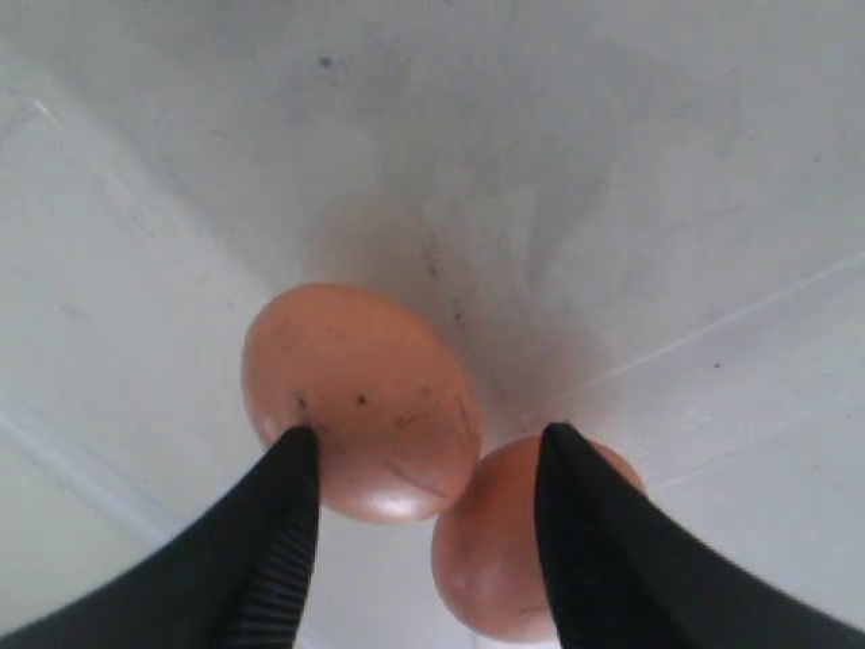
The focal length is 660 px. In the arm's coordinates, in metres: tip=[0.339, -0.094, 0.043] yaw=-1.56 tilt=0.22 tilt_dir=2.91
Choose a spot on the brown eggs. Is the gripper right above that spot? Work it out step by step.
Brown eggs: pixel (358, 399)
Going straight down, the gripper lands at: (427, 473)
Gap right in the image: about -0.013 m
Gap up in the image: about 0.012 m
Image right, in the arm's axes = (cos(yaw), sin(yaw)) = (cos(-1.56), sin(-1.56)) = (0.011, -1.000)
Image up, in the arm's axes = (-sin(yaw), cos(yaw)) = (1.000, 0.011)
Move = gap right * image right + gap up * image up = -0.013 * (0.011, -1.000) + 0.012 * (1.000, 0.011) = (0.012, 0.013) m
Target = tip + move = (0.339, -0.094) + (0.012, 0.013) = (0.351, -0.081) m
Length of the move = sqrt(0.012^2 + 0.013^2) = 0.018 m
Lined up (within 0.02 m)? 0.018 < 0.02, so yes
